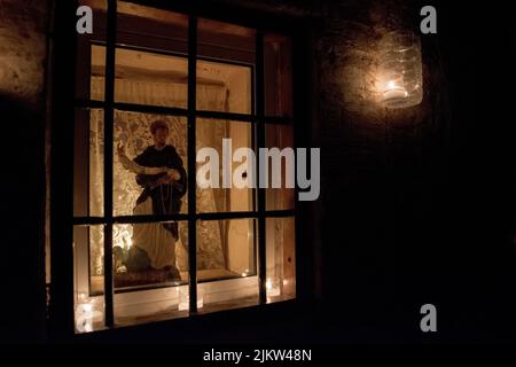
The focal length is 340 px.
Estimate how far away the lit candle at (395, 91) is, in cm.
273.0
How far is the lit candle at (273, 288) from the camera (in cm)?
282.2
